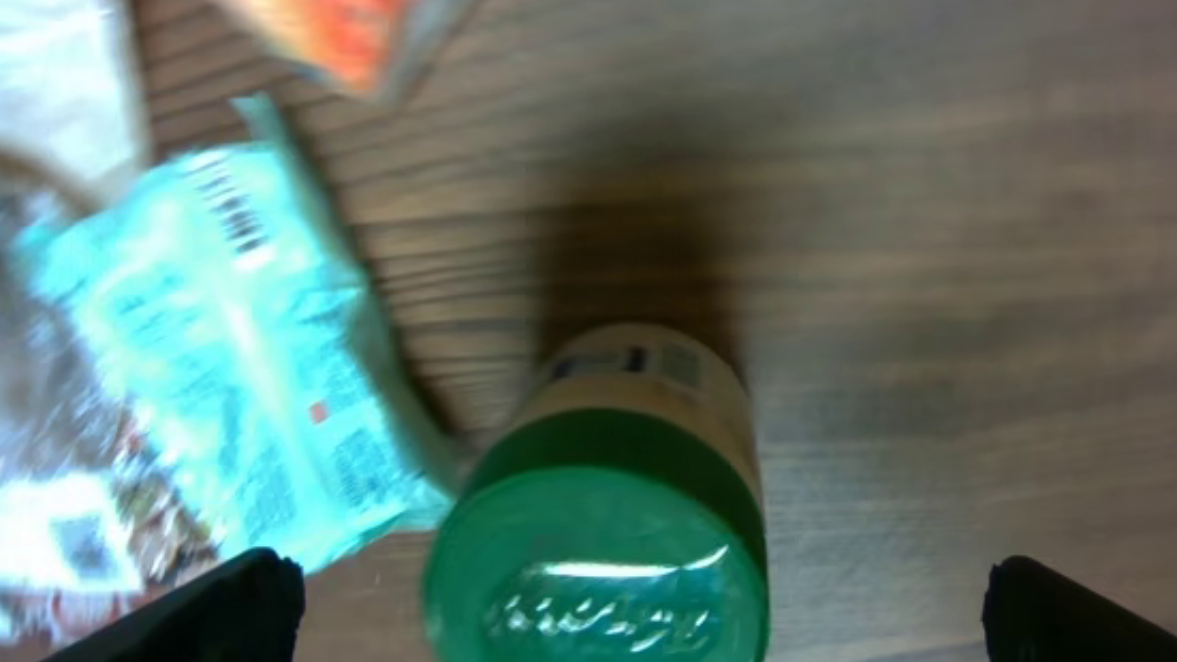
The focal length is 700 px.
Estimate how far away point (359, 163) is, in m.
0.189
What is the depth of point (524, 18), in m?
0.174
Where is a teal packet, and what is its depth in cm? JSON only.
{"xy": [203, 280], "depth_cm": 18.0}
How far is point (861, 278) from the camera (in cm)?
18.8
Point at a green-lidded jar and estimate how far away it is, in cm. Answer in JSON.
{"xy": [599, 622], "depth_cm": 12.4}
